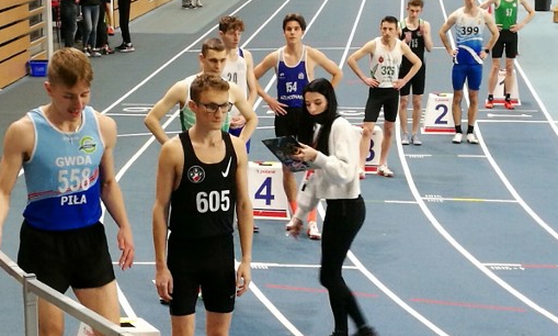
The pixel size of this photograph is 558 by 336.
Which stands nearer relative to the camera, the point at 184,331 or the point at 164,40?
the point at 184,331

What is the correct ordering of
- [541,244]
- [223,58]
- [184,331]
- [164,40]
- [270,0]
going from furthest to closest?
[270,0], [164,40], [541,244], [223,58], [184,331]

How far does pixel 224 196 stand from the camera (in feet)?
21.1

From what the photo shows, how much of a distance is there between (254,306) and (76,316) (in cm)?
548

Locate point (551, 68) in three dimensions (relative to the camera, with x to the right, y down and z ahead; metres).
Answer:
(5.09, -1.85, 21.75)

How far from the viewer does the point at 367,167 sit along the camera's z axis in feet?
46.5

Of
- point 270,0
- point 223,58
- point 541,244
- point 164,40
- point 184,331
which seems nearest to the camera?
point 184,331

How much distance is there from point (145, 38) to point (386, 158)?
1266cm

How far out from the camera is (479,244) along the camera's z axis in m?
11.4

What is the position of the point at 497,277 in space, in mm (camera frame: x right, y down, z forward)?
(1938, 969, 10355)

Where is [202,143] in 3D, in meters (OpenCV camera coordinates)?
(-0.42, -0.14, 6.38)

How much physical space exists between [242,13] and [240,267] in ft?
77.5

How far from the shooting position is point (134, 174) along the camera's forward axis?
14.0 meters

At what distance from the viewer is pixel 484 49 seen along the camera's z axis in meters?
15.7

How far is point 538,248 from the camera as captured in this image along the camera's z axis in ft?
36.9

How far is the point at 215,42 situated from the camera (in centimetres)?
878

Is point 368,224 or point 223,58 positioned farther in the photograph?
point 368,224

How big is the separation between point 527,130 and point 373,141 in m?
3.77

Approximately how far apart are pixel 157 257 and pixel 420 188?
7.40 m

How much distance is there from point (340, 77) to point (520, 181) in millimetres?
3507

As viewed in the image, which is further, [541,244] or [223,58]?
[541,244]

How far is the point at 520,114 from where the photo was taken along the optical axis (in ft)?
58.4

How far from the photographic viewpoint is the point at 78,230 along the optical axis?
5837 mm
